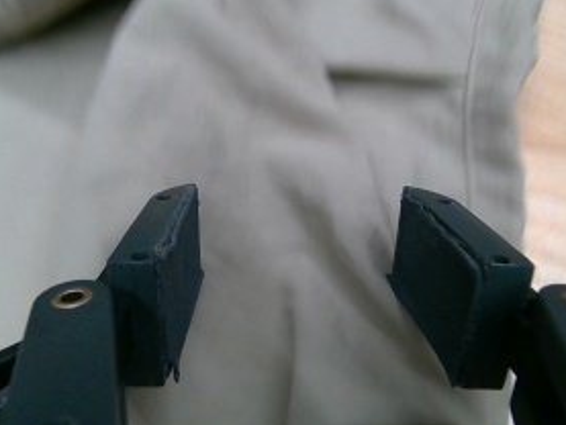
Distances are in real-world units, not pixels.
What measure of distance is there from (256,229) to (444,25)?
0.292ft

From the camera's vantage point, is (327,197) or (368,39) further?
(368,39)

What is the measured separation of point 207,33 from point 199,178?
0.150ft

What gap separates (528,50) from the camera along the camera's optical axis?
146 mm

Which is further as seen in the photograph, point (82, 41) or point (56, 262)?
point (82, 41)

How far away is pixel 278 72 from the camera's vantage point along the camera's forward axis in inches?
4.85

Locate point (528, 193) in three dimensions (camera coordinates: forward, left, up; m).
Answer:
(0.137, -0.074, 0.006)

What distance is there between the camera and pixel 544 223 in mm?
132

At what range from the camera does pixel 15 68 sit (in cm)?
13.2

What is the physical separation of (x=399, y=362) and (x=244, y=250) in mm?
40

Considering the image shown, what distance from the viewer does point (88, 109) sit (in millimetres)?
120

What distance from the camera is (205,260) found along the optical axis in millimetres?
100

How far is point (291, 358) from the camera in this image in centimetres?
8.9

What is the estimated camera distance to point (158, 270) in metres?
0.067

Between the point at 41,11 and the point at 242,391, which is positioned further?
the point at 41,11

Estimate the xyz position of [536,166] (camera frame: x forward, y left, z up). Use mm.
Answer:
(142, -79, 14)

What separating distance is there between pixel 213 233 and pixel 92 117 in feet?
0.149

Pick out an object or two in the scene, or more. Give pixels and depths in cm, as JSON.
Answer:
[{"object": "shorts", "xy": [289, 146], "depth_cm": 11.1}]
